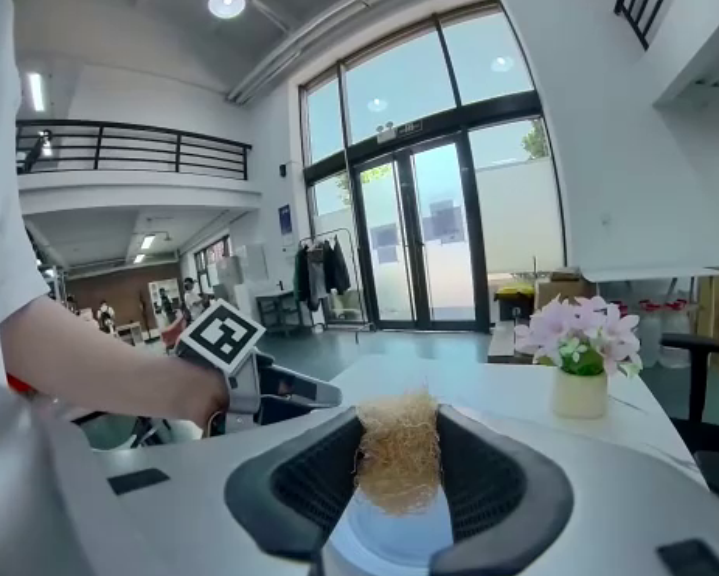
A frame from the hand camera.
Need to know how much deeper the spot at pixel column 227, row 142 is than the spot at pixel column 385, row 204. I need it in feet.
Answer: 2.3
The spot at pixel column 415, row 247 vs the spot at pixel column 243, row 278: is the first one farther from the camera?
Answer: nope
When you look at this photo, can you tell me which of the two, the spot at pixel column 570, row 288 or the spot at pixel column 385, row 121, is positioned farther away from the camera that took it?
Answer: spot at pixel column 385, row 121
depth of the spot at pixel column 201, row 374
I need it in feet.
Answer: 0.7
